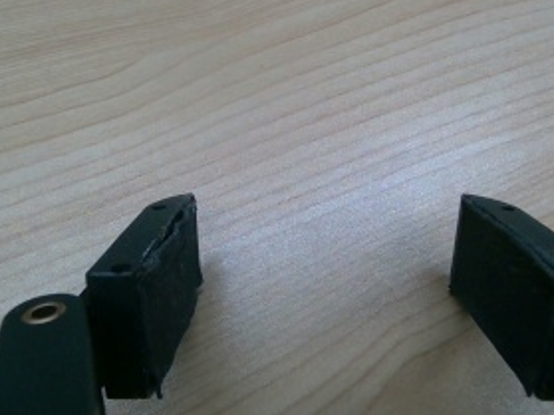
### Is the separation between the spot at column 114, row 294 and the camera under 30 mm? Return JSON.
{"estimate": false}

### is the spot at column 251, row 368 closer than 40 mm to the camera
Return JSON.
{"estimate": false}

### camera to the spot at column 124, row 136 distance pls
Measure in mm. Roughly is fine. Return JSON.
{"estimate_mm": 128}

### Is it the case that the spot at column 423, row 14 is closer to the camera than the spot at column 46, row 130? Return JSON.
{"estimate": false}

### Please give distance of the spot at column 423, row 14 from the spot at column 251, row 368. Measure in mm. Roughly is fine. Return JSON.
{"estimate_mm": 134}

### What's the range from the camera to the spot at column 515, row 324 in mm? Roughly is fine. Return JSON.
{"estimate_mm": 66}

